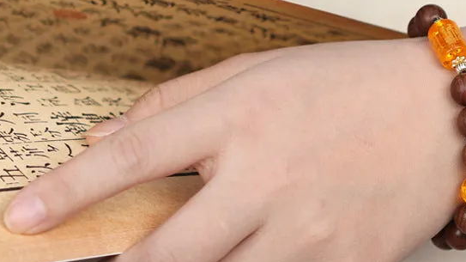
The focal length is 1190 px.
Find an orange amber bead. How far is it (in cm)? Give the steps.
Location: (448, 42)
Opposite edges: (437, 20), (456, 58)
Apparent size = sqrt((456 - 437)^2 + (58 - 20)^2) = 42 px
Actual size: about 1.2 cm
Distance = focal length * actual size / apparent size = 1190 * 1.2 / 42 = 34.0 cm
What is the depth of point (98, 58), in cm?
38.8
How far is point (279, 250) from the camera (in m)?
0.310
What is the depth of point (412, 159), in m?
0.325
